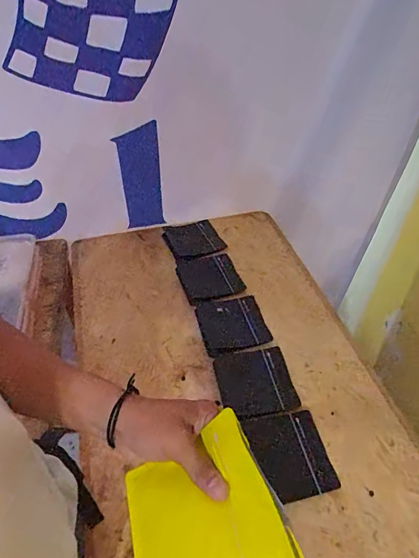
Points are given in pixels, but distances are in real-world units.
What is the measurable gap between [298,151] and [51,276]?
80.0 centimetres

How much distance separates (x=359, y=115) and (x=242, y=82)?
32.2 centimetres

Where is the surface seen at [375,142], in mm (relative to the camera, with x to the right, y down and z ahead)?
(447, -369, 1010)

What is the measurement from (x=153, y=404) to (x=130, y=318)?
51.5 cm

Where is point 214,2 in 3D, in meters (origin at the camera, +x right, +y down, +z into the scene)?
(0.008, -0.406, 0.551)

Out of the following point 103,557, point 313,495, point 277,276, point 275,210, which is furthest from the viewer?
point 275,210

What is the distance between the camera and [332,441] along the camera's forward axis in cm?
67.5

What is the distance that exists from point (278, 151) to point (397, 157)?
34.2 centimetres

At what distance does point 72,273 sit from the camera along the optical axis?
37.41 inches

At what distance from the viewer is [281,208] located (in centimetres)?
142.7

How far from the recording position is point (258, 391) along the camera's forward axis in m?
0.722

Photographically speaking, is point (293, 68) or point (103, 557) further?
point (293, 68)

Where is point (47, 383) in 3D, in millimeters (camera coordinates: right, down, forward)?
(-154, 100, 358)

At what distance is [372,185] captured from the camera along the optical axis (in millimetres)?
1173

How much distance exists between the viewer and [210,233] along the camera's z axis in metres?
1.060

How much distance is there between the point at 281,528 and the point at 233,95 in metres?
0.818

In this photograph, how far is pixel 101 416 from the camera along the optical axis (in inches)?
13.92

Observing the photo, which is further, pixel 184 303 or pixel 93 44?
pixel 184 303

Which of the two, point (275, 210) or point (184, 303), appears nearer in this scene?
point (184, 303)

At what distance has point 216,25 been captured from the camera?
594 mm

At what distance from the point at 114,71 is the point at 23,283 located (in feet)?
1.682

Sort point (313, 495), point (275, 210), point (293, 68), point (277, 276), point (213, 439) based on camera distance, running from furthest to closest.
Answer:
point (275, 210), point (277, 276), point (293, 68), point (313, 495), point (213, 439)

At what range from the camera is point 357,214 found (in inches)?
51.22
